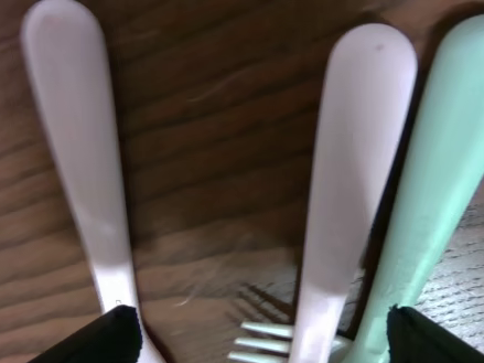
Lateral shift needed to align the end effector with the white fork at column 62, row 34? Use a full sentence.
The left/right displacement of the white fork at column 62, row 34 relative to the tool tip is 2.1 inches left.
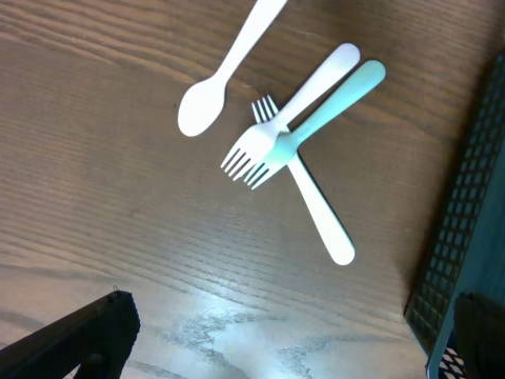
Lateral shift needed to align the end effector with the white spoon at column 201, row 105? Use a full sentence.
The left/right displacement of the white spoon at column 201, row 105 relative to the tool tip is 3.1 inches left.
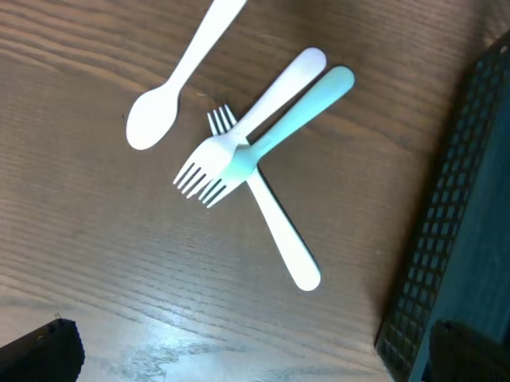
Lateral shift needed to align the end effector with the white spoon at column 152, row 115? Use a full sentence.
The left/right displacement of the white spoon at column 152, row 115 relative to the tool tip is 3.1 inches left.
